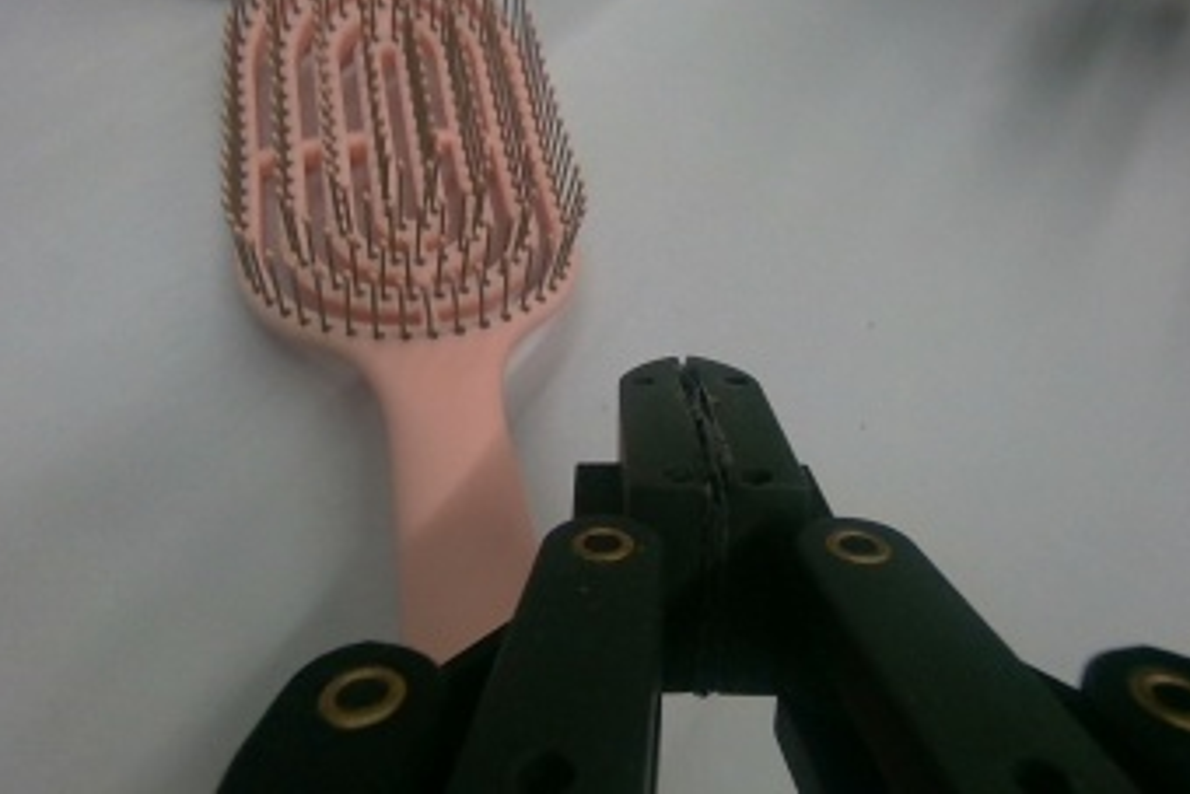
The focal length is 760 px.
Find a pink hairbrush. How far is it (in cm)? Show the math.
Position in the image: (407, 190)
Edges: (253, 307), (558, 307)
Size in the image = 558 − 253 = 305 px
Actual size ≈ 6.0 cm
Depth = focal length × actual size ÷ size in the image = 760 × 6.0 ÷ 305 = 15.0 cm
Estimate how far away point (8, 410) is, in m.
0.14
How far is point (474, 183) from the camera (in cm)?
17.1
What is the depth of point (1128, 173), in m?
0.24
